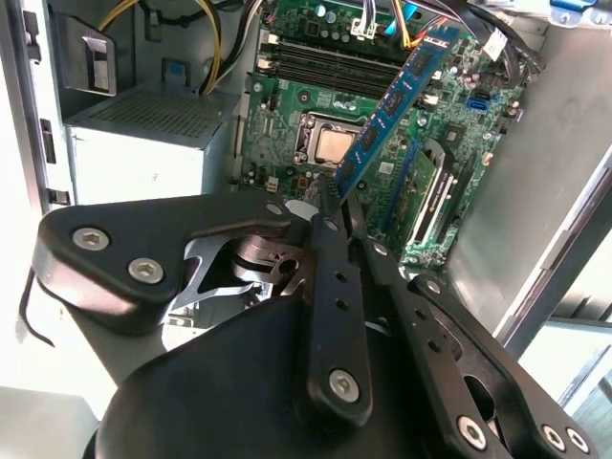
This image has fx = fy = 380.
Tell me the distance from the viewpoint to the ram at (396,100). In millimeters, please.
155 mm
Tell me the distance from the viewpoint to the green stick at (427,195). In millimeters, please.
320 mm
Tell me the distance from the viewpoint to pixel (406,392). In millimeters, please.
78 mm
Tell me the distance from the viewpoint to the motherboard at (295,114). In millimeters, please.
356 mm
Tell me the distance from the viewpoint to pixel (463,60). In millimeters, please.
329 mm
Tell me the distance from the viewpoint to pixel (491,200). In millimeters, please.
368 mm
